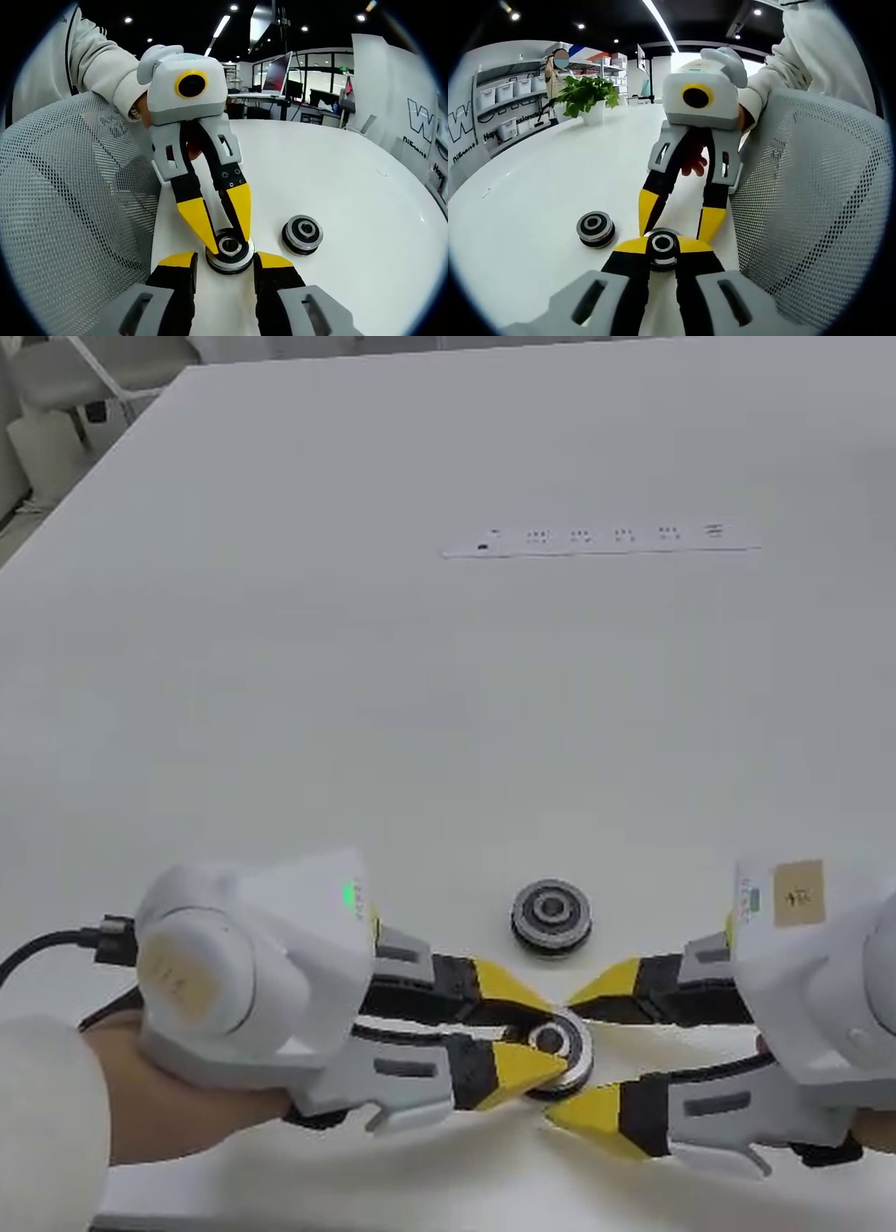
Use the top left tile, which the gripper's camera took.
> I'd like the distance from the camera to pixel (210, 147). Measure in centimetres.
Roughly 13.8 cm from the viewpoint.
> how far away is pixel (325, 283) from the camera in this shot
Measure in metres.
Around 0.083 m.
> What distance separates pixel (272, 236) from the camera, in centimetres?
13.7 cm, roughly.
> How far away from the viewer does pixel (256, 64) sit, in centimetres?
Looks like 388.6 cm.
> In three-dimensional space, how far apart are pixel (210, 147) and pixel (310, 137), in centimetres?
Somewhere around 39.1 cm.
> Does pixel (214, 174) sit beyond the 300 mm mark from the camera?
No.
